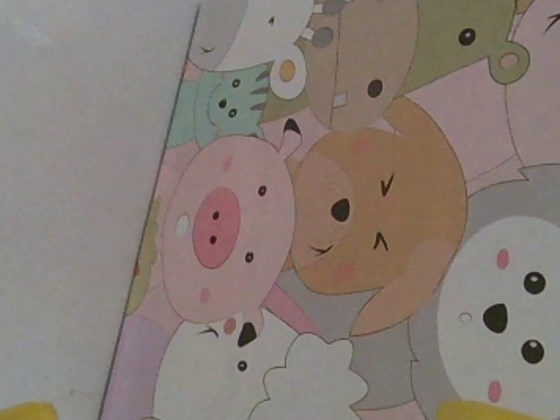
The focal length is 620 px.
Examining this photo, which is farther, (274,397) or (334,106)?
(334,106)

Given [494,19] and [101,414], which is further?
[101,414]

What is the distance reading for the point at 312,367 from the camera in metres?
0.185

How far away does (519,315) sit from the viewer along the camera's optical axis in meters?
0.158

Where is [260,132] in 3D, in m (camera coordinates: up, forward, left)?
(0.028, 0.225, 0.007)

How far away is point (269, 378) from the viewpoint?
19.2cm

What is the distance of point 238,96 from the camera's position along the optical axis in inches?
9.30

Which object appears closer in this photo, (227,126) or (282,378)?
(282,378)

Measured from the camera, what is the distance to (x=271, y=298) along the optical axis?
20.1 cm

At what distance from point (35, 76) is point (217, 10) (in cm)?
9.3

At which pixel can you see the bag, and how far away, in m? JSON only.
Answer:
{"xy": [441, 219], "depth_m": 0.177}

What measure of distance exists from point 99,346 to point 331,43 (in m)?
0.134

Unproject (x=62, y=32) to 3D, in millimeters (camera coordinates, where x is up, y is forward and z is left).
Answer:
(59, 200, 73)

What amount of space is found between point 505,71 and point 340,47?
2.31 inches

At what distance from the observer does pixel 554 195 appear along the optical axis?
161mm

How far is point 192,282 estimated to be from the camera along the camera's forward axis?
22.1 centimetres

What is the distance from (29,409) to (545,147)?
139 millimetres

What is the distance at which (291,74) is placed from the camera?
0.224 metres
